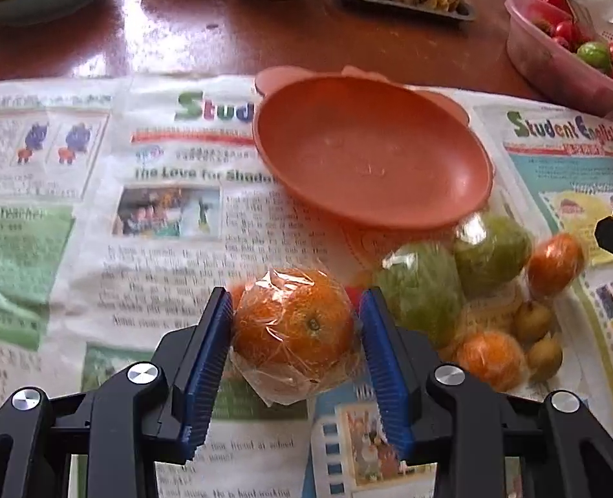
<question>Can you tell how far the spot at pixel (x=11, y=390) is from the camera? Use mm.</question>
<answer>Looks like 143 millimetres.</answer>
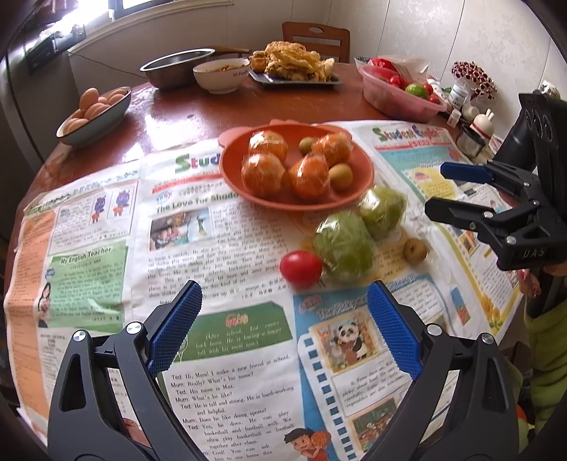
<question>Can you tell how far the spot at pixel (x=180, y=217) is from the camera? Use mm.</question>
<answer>Looks like 187 millimetres.</answer>
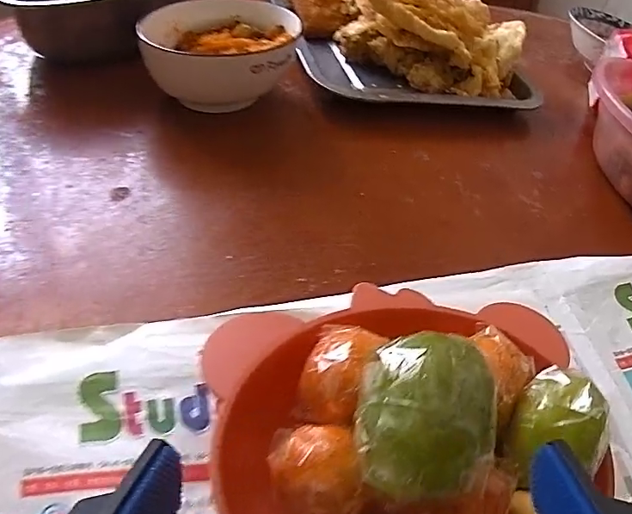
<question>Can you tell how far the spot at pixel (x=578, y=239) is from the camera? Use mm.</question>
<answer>Looks like 318 millimetres.</answer>
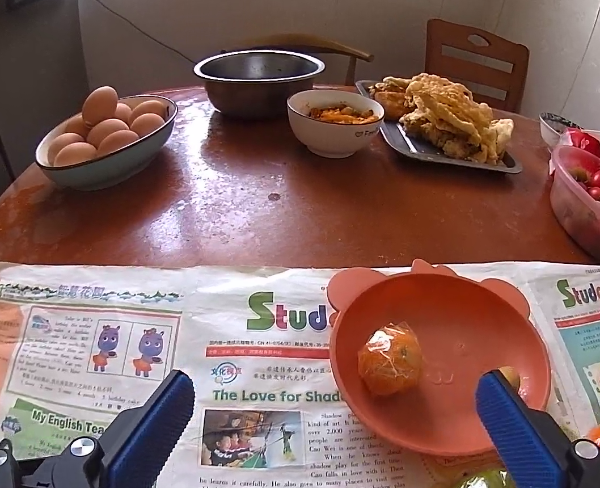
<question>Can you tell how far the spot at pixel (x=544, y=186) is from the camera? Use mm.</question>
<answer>Looks like 423 millimetres.</answer>
